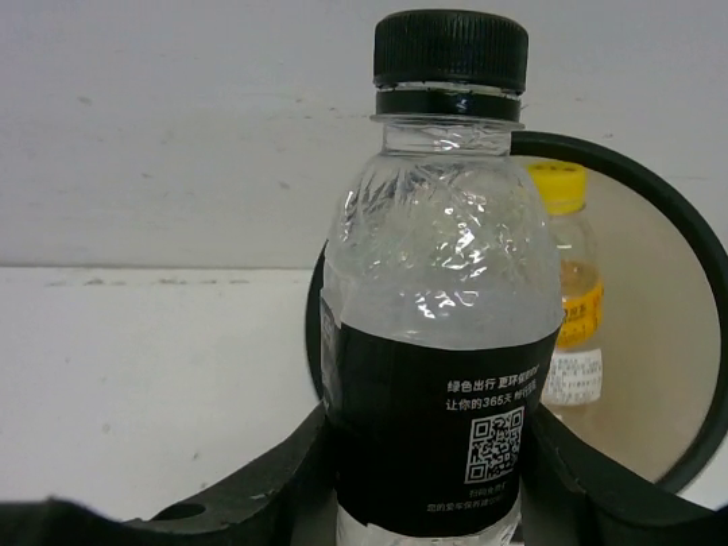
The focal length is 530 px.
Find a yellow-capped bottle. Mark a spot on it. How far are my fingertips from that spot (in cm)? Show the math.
Where the fingertips would meet: at (430, 410), depth ≈ 14.9 cm
Yellow-capped bottle: at (573, 384), depth ≈ 29.3 cm
Forward = object depth − fingertip depth = 29.3 − 14.9 = 14.4 cm
Right of the fingertips ≈ 7.7 cm
Down from the fingertips ≈ 0.9 cm
Straight-line distance = √(forward² + right² + down²) = √(14.4² + 7.7² + 0.9²) = 16.4 cm
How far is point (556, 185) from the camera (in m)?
0.267
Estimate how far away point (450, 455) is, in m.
0.111
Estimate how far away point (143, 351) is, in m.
0.494
